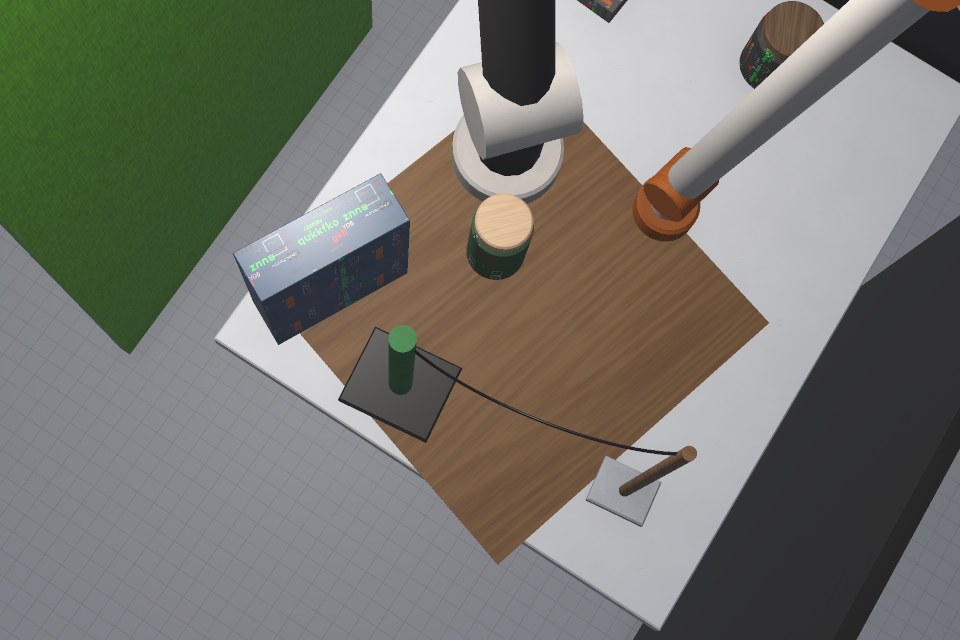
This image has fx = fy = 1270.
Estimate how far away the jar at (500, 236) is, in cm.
131.2
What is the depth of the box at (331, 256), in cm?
123.4
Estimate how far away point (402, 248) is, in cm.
132.2
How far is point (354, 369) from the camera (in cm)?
138.6
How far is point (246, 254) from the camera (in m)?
1.224
